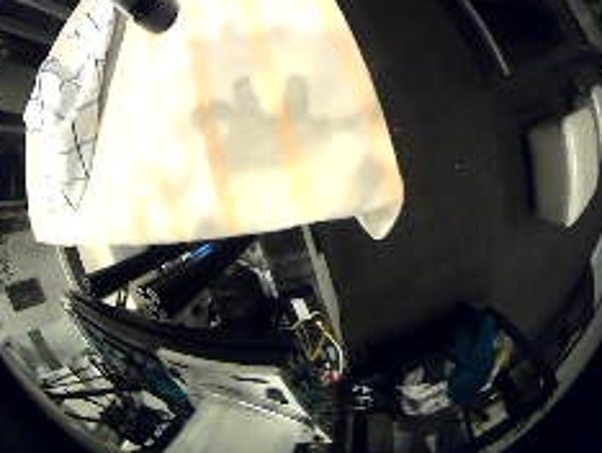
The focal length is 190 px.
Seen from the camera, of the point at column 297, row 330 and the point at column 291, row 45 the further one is the point at column 297, row 330.
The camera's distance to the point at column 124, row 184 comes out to 18 centimetres.
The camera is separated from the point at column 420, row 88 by 58 centimetres.
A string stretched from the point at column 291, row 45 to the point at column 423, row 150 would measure 76 centimetres.
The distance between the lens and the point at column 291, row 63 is 12 centimetres.
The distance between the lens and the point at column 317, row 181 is 15 centimetres.
